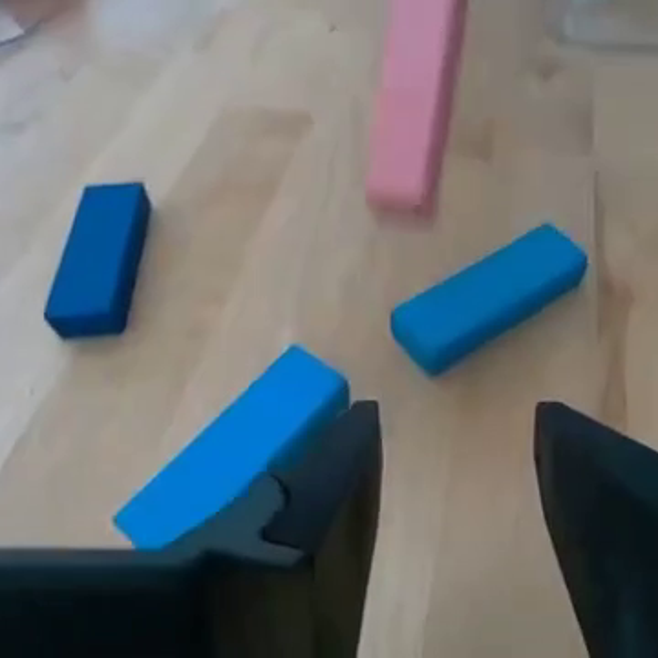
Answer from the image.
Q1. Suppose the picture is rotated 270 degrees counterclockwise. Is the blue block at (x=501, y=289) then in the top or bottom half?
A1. Bottom.

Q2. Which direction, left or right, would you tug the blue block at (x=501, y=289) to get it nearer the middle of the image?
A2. Left.

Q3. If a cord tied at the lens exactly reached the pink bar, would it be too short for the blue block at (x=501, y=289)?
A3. Yes.

